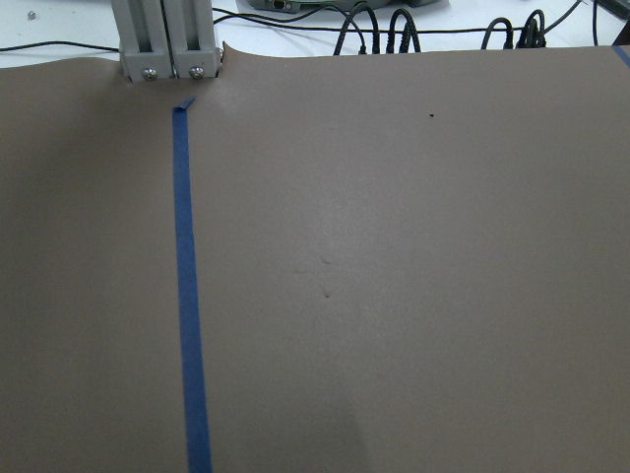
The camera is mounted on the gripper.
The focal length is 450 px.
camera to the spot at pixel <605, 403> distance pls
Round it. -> 23 cm
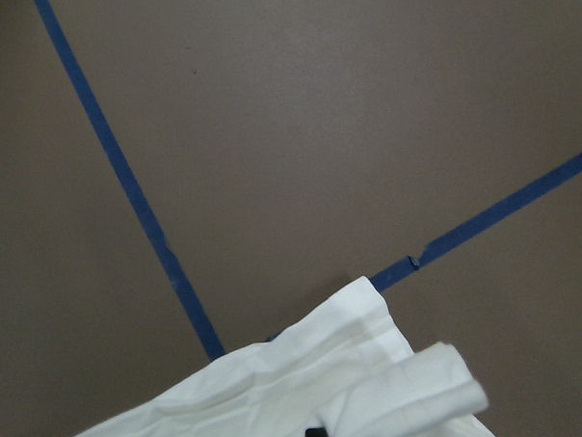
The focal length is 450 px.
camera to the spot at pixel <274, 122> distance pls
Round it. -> 29 cm
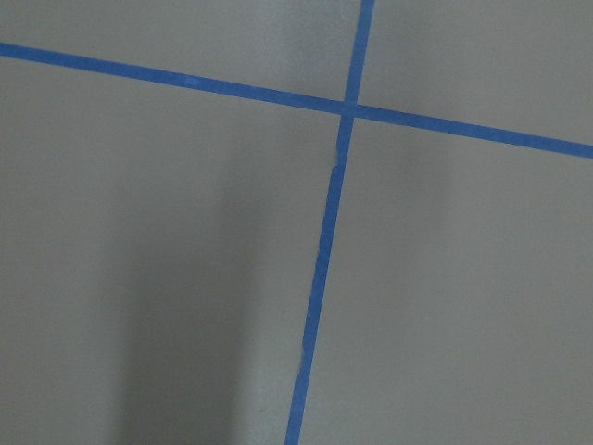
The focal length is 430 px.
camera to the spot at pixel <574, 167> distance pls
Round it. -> 32 cm
